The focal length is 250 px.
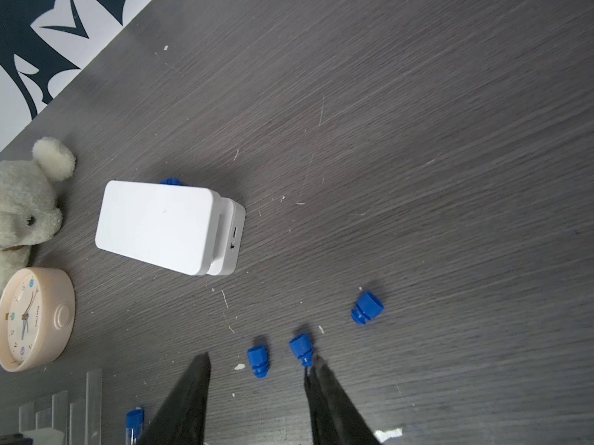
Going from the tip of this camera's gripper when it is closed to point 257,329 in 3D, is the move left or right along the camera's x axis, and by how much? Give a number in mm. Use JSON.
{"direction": "left", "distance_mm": 25}

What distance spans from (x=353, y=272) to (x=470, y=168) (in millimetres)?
104

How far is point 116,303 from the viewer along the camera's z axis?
0.288m

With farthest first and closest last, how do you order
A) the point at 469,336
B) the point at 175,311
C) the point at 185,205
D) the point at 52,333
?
1. the point at 52,333
2. the point at 175,311
3. the point at 185,205
4. the point at 469,336

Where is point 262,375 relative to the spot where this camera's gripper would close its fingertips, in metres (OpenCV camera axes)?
(-0.018, 0.067, 0.109)

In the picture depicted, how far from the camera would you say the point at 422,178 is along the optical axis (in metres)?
0.197

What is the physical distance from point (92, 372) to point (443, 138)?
42.6 centimetres

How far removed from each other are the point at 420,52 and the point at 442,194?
11.1 cm

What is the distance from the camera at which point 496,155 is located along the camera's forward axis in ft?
0.604

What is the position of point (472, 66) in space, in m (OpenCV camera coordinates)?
(0.125, -0.106, 0.199)

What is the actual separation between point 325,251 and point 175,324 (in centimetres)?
17.7

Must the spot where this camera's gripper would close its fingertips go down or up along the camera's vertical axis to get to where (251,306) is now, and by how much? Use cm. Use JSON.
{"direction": "down", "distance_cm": 2.1}

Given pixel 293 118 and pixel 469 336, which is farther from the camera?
pixel 293 118

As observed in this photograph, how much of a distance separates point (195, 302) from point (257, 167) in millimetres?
145

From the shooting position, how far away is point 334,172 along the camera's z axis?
22.0 cm

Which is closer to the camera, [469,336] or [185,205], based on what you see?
[469,336]

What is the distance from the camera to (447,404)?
0.558ft

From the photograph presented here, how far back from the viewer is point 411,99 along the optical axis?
20.9 cm

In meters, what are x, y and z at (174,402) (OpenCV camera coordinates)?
(-0.035, 0.048, 0.067)

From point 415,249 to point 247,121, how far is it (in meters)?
0.195

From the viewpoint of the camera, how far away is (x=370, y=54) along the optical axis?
227mm

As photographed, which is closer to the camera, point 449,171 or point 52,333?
point 449,171

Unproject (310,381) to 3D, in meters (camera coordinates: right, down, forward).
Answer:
(0.009, 0.118, 0.200)

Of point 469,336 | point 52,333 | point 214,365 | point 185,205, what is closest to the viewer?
point 469,336

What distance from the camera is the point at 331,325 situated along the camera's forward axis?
0.201m

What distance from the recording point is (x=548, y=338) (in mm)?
161

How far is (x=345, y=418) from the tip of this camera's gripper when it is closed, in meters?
0.037
